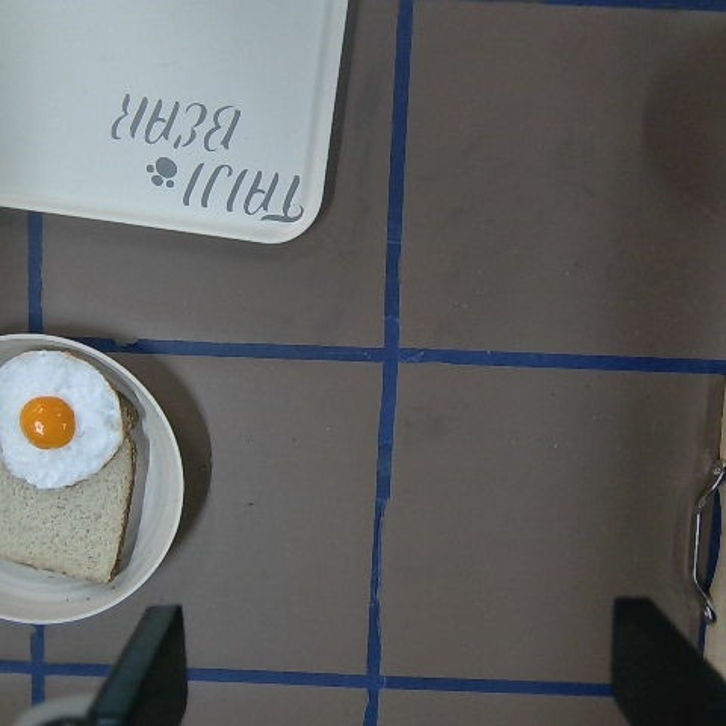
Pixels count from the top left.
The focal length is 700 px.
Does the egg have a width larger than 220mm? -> Nope
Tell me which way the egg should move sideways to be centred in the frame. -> right
